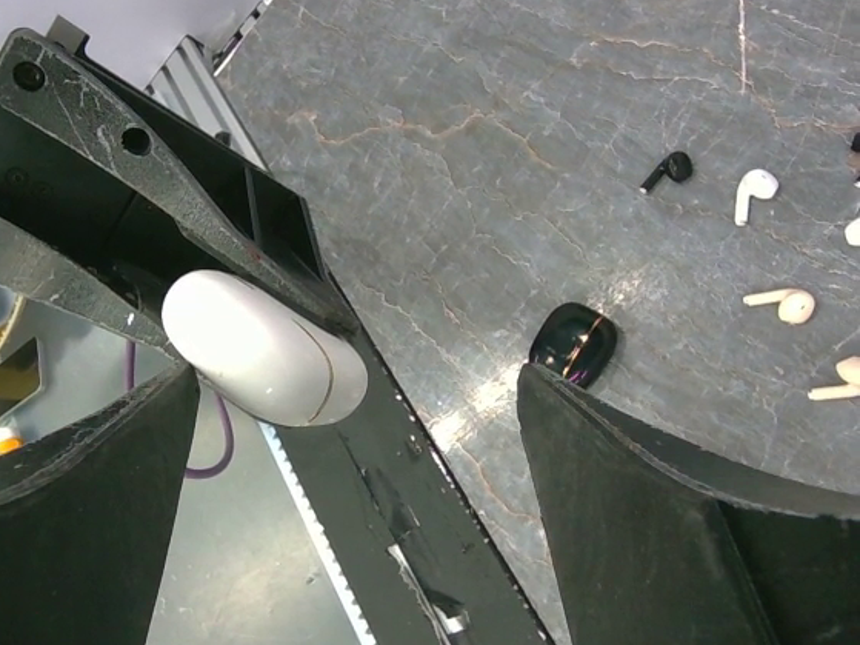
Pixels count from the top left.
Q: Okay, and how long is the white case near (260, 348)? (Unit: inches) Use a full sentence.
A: The real-world length of the white case near (260, 348) comes to approximately 2.2 inches.
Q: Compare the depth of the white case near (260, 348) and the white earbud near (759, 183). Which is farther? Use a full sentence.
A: Of the white case near (260, 348) and the white earbud near (759, 183), the one farther from the camera is the white earbud.
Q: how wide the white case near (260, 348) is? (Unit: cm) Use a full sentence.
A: The real-world width of the white case near (260, 348) is close to 2.7 centimeters.
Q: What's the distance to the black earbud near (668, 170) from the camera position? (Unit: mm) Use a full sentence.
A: In this image, the depth of the black earbud near (668, 170) is roughly 359 millimeters.
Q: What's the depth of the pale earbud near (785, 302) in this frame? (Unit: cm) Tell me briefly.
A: The depth of the pale earbud near (785, 302) is 31.5 centimeters.
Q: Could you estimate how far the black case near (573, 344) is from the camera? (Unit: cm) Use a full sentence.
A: The range from the camera to the black case near (573, 344) is 36.1 centimeters.
